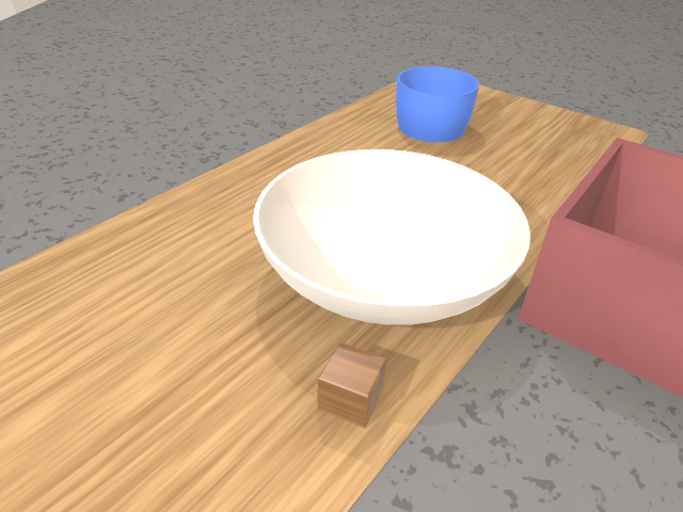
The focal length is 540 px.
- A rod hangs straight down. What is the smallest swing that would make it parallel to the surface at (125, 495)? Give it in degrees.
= 90
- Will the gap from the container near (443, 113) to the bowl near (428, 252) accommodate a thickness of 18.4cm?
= no
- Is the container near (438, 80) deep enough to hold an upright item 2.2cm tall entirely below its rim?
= yes
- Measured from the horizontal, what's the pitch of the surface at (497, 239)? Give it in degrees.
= 53
